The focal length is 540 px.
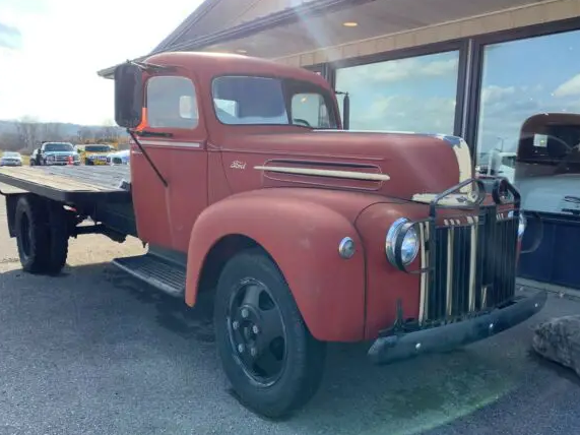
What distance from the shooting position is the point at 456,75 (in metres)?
6.96

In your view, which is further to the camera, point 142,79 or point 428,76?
point 428,76

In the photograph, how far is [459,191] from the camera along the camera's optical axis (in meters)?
3.06

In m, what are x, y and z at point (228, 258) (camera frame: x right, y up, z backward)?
(-0.39, -0.26, -3.39)

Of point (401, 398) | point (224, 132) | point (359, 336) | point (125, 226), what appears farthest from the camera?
point (125, 226)

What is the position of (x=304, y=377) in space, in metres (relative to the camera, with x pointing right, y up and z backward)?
(0.07, -0.81, -2.73)

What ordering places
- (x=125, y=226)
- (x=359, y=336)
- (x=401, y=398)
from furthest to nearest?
1. (x=125, y=226)
2. (x=401, y=398)
3. (x=359, y=336)

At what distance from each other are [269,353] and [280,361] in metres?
0.08

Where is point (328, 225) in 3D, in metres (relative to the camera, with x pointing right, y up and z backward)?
(0.18, -0.04, -2.59)

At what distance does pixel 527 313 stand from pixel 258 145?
6.39 ft

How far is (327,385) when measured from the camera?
3.41 m

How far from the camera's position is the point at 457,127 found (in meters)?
6.88

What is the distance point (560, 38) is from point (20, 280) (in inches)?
248

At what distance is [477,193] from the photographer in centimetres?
312

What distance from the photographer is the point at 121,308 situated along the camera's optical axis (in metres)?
4.84

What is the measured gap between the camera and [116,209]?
518cm

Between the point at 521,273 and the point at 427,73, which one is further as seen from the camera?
the point at 427,73

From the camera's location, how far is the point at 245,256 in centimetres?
304

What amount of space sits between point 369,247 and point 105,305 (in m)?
3.15

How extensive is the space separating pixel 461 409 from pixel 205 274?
1.72 metres

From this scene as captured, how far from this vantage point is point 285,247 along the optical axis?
2687 millimetres

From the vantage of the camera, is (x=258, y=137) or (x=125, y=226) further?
(x=125, y=226)

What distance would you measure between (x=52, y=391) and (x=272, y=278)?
1547 mm
